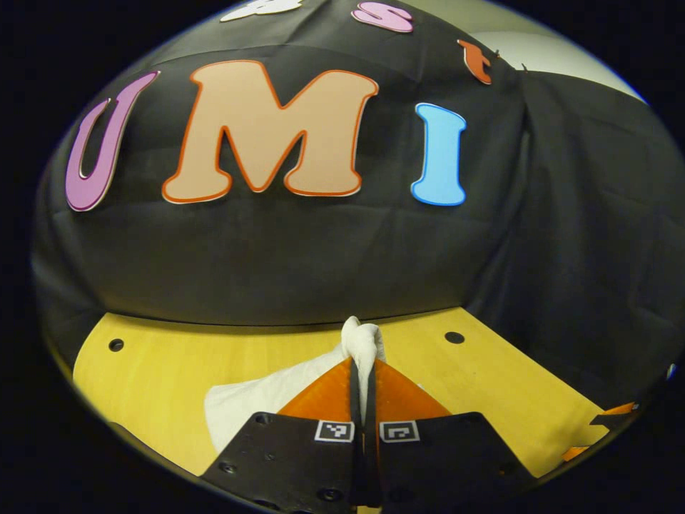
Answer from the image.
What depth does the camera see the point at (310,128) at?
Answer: Approx. 31 cm.
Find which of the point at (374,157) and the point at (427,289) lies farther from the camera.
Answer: The point at (427,289).
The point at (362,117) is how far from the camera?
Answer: Approx. 34 cm.
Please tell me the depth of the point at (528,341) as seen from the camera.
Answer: Approx. 61 cm.
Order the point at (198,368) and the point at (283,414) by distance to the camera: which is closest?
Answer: The point at (283,414).
